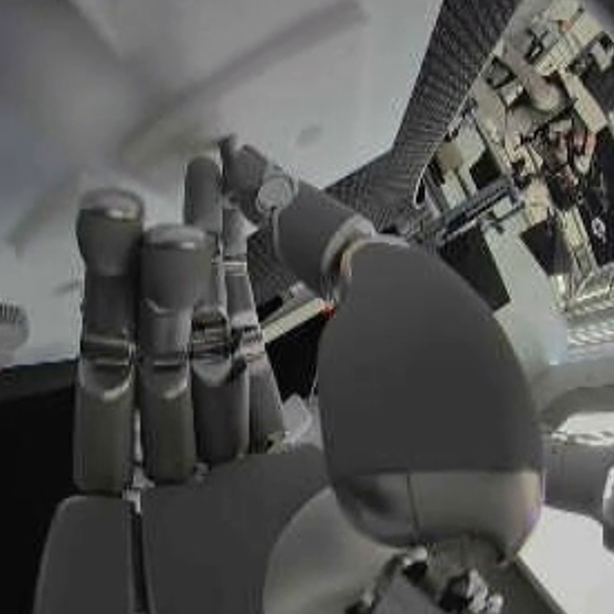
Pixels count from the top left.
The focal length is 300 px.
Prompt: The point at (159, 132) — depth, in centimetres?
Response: 10.0 centimetres from the camera.

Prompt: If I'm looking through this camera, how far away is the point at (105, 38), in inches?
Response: Close to 2.3 inches.

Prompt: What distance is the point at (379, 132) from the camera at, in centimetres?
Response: It's roughly 20.7 centimetres from the lens.

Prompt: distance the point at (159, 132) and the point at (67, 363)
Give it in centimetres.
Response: roughly 33.6 centimetres

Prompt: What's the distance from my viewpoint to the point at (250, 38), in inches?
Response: Estimated at 3.3 inches.

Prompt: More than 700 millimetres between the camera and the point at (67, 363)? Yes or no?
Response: no

